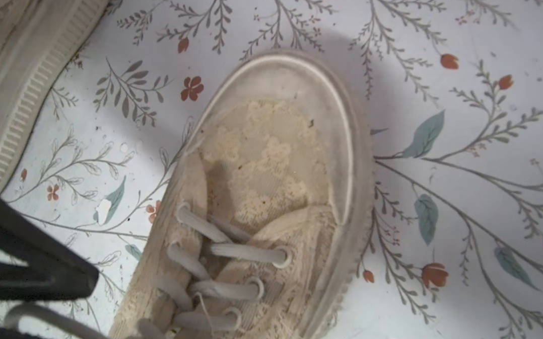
camera range to the spot at pixel (338, 32)	21.1 centimeters.
the spot at pixel (19, 194) z-depth	24.2 centimeters.
farther one between the spot at pixel (45, 31) and the spot at pixel (262, 212)	The spot at pixel (45, 31).
